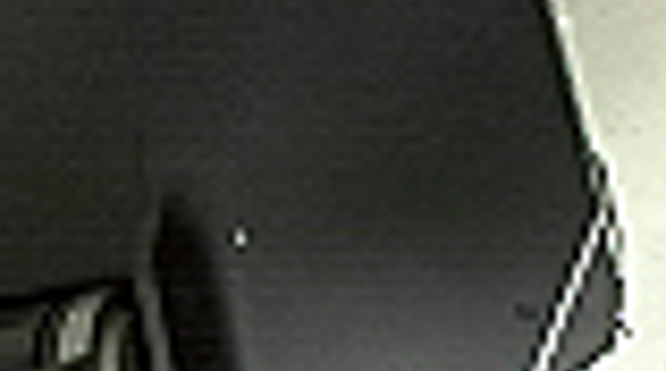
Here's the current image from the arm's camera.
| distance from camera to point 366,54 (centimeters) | 42 |
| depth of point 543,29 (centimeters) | 42 |
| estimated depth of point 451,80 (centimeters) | 42 |
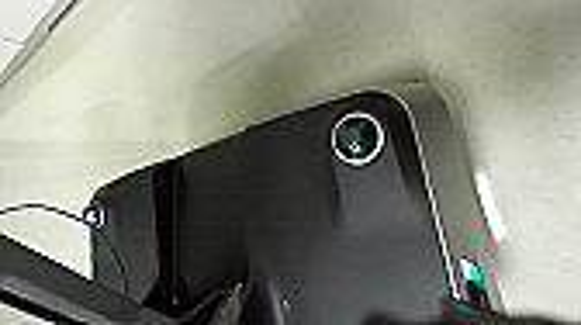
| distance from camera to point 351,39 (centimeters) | 61 |
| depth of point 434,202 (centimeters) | 28 |
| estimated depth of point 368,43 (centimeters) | 59 |
